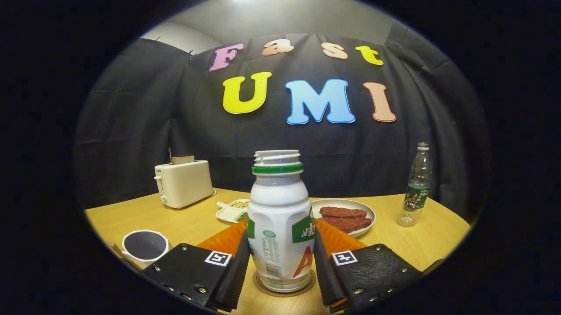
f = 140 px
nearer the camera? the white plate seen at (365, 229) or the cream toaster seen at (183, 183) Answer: white plate
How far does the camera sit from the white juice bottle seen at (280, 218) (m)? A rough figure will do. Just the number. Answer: 0.09
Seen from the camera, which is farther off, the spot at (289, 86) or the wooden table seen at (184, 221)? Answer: spot at (289, 86)
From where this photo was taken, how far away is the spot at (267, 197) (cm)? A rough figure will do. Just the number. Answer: 10
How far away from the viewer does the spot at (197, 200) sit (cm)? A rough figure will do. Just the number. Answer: 46
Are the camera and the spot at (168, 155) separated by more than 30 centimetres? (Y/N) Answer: Y
